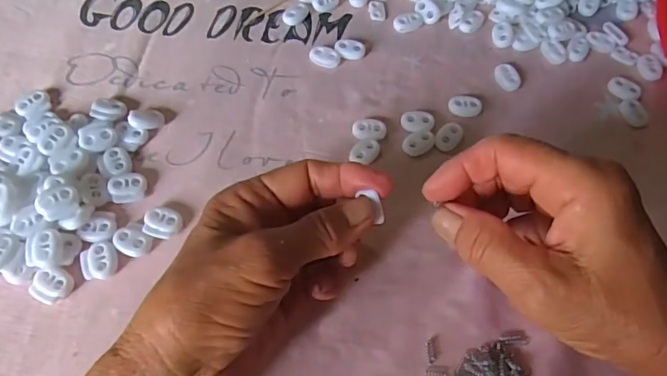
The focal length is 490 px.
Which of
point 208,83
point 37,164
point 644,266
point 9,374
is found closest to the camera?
point 644,266

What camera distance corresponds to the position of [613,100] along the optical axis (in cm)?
34.6

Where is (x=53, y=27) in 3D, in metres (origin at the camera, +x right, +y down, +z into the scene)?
(-0.207, -0.118, 0.362)

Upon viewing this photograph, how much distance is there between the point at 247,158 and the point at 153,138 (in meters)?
0.06

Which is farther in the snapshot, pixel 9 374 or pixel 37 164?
pixel 37 164

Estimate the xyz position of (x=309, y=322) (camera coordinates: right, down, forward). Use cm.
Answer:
(-1.3, 7.3, 26.6)

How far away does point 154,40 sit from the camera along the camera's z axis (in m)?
0.36

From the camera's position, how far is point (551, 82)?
1.164 ft

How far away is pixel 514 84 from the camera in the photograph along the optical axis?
34.7cm

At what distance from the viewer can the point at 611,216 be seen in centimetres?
19.5

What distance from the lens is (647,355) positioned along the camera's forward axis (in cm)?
18.8

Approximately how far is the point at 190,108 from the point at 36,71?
11.4 centimetres

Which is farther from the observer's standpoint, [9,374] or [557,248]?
[9,374]

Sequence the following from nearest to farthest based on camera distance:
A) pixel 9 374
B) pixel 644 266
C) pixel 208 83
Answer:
1. pixel 644 266
2. pixel 9 374
3. pixel 208 83

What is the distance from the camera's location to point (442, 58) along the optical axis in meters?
0.36

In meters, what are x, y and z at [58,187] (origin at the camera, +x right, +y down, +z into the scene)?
(-0.159, 0.000, 0.283)

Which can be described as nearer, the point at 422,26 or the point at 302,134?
the point at 302,134

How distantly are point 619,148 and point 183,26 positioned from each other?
1.065 ft

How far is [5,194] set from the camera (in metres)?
0.28

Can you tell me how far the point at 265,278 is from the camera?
0.20 m

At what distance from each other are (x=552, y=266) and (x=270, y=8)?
0.923 feet

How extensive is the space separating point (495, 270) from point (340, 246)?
2.71 inches

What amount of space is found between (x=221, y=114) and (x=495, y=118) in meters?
0.19
